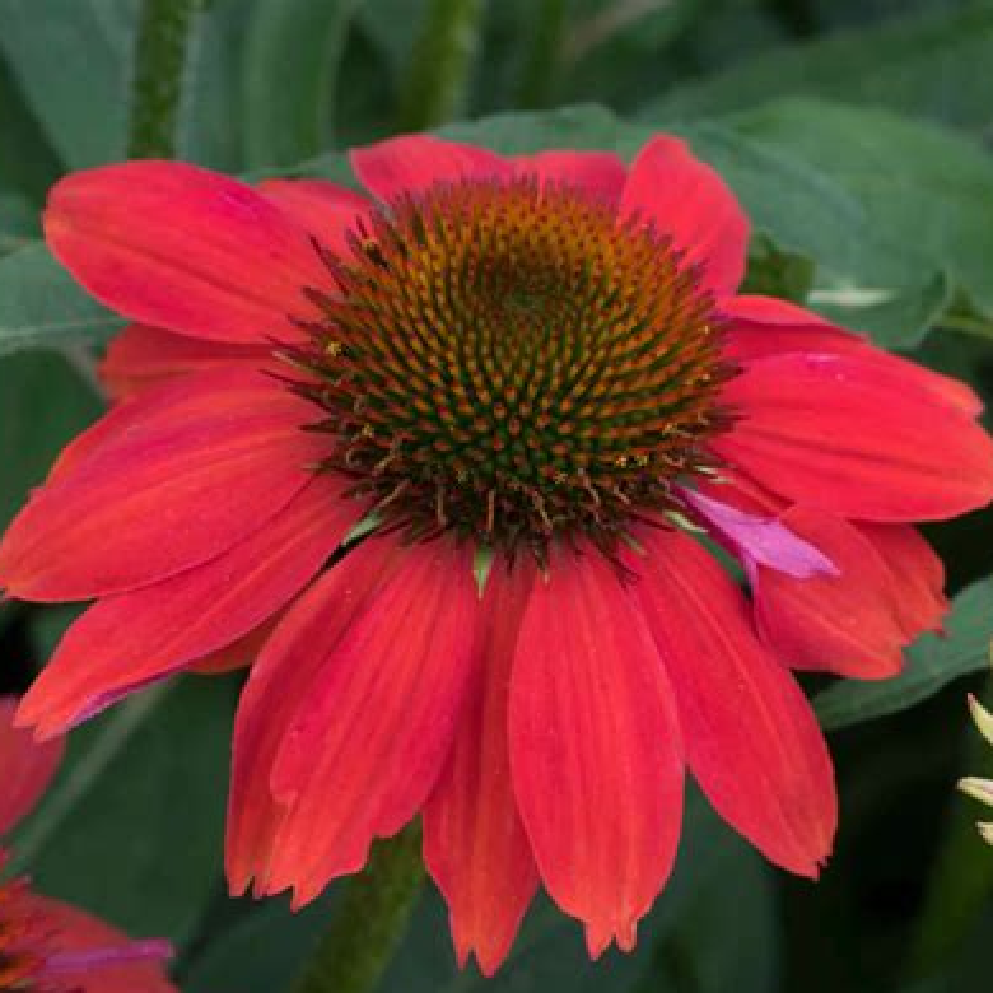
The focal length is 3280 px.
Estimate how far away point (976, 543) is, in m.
0.391
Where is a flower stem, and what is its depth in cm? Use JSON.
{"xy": [355, 948], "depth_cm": 28.5}
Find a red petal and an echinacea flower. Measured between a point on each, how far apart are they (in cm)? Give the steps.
Red petal: pixel (485, 795), depth ~ 25.8 cm
Echinacea flower: pixel (482, 513), depth ~ 26.6 cm
Gap in the image plane ~ 2.2 cm
Depth gap = 26.6 - 25.8 = 0.8 cm
Straight-line distance = sqrt(gap in the image plane**2 + depth gap**2) = sqrt(2.2**2 + 0.8**2) = 2.3 cm
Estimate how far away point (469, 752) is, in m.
0.259
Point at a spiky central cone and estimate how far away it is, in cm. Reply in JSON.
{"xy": [513, 367], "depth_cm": 26.8}
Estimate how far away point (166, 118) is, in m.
0.320
